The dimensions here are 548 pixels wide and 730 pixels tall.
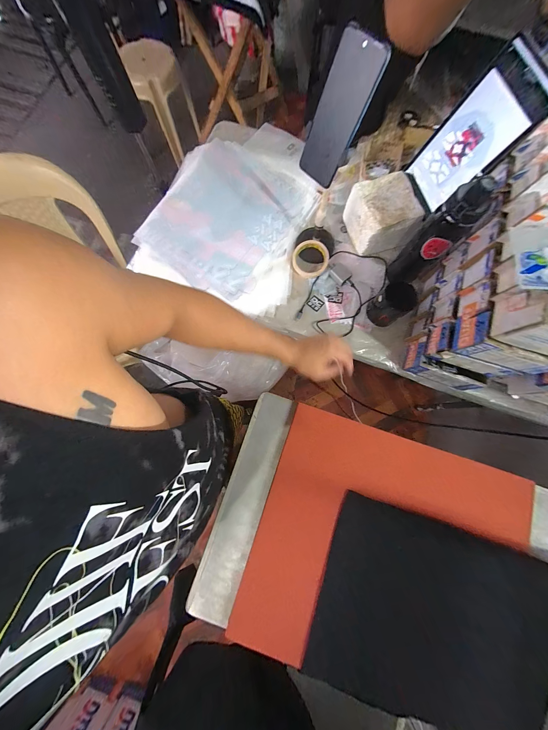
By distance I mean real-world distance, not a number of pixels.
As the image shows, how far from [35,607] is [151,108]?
2487 millimetres

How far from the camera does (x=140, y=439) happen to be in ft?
0.62

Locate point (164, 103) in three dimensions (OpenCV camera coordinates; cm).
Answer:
(-69.4, -166.6, 154.6)

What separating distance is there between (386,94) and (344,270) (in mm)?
604

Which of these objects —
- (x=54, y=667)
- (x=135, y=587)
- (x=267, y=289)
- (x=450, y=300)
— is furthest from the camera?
(x=267, y=289)

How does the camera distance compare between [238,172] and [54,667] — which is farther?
[238,172]

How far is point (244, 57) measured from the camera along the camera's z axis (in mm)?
1833

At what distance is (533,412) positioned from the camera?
59.8cm

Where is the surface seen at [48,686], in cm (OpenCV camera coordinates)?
(-14.3, 20.4, 15.4)

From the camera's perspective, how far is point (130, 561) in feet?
0.69

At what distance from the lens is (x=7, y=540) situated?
12.1 cm

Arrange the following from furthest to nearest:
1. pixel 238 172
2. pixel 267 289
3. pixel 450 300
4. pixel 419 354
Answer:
pixel 238 172
pixel 267 289
pixel 419 354
pixel 450 300

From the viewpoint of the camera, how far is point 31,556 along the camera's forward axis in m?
0.13

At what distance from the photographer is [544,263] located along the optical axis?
0.32 m

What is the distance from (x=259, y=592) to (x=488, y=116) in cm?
97.9

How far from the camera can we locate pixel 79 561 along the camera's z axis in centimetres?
15.0

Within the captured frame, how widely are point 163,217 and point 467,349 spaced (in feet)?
2.71

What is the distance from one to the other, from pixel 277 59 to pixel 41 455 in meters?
2.92

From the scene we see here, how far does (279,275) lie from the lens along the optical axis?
2.233 feet

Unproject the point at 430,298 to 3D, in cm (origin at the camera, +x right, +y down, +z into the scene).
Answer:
(39.2, -16.7, 60.9)

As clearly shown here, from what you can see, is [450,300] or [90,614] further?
[450,300]

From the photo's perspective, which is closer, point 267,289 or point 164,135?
point 267,289

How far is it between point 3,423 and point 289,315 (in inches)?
22.89
